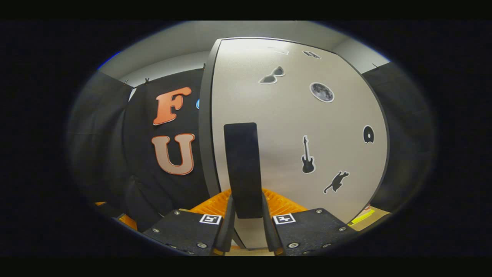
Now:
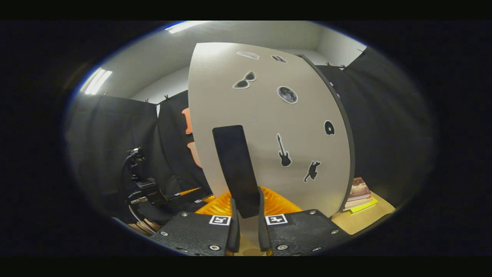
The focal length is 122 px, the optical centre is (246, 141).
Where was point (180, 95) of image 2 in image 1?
[163, 79]
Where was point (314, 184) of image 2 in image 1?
[334, 196]
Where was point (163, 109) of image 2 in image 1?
[137, 93]
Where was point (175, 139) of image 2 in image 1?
[140, 130]
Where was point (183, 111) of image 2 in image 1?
[157, 97]
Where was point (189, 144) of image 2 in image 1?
[154, 139]
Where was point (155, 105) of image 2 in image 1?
[131, 88]
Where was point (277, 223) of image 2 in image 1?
on the gripper
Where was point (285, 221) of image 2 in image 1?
on the gripper
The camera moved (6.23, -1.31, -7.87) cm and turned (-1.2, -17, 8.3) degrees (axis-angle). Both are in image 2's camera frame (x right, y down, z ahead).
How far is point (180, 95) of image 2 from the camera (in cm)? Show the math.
Match in image 1: (163, 79)
Lens distortion: too large to triangulate
Depth ≈ 100.4 cm
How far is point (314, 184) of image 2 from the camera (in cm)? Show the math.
Match in image 1: (334, 196)
Lens distortion: too large to triangulate
Depth ≈ 16.7 cm
